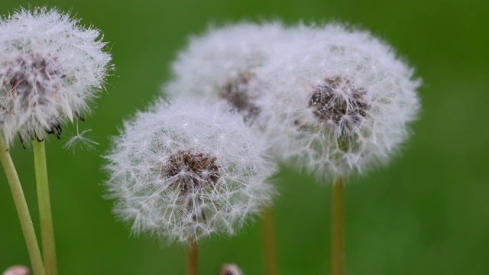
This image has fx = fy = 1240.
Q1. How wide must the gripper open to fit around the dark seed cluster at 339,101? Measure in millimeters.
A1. 16

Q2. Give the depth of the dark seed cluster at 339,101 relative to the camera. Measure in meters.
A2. 0.322

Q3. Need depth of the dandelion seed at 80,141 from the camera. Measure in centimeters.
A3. 29.9

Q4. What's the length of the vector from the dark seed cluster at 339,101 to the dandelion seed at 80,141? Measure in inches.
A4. 2.7

